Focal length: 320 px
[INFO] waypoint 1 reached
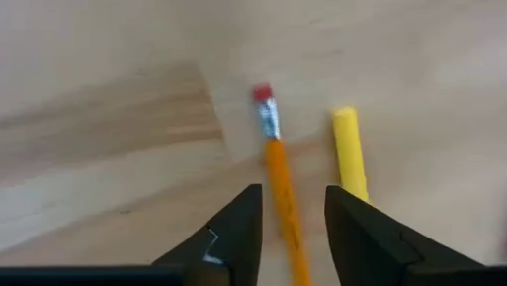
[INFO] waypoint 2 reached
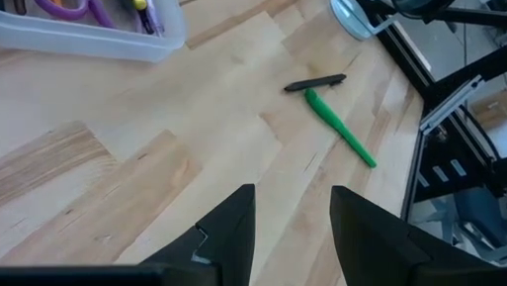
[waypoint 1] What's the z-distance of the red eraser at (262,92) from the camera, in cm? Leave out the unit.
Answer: 12.1
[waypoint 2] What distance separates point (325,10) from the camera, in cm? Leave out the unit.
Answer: 53.6
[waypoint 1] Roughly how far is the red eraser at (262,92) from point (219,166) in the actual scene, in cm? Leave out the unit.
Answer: 3.3
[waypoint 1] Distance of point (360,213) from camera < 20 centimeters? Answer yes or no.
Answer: yes
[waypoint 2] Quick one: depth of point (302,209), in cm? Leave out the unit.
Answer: 31.7
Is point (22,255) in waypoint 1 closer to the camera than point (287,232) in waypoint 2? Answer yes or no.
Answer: yes
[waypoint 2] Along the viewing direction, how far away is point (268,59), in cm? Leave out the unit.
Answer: 38.0
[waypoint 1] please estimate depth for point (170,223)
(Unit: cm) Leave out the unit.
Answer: 12.8
